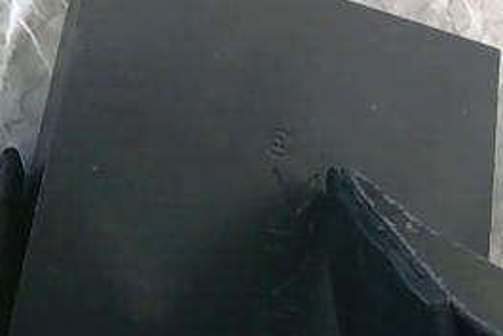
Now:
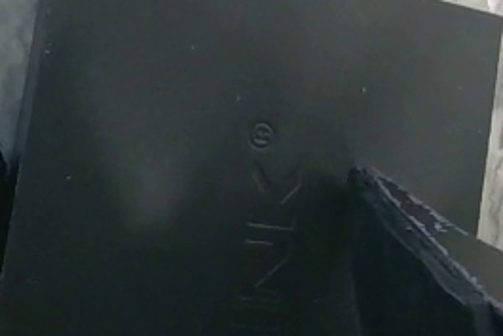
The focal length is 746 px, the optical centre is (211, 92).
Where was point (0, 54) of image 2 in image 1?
hidden
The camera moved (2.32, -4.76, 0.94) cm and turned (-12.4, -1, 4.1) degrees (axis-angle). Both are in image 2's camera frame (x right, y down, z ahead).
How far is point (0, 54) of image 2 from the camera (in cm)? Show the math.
In image 1: hidden, so can't triangulate
Estimated depth ≈ 15.7 cm
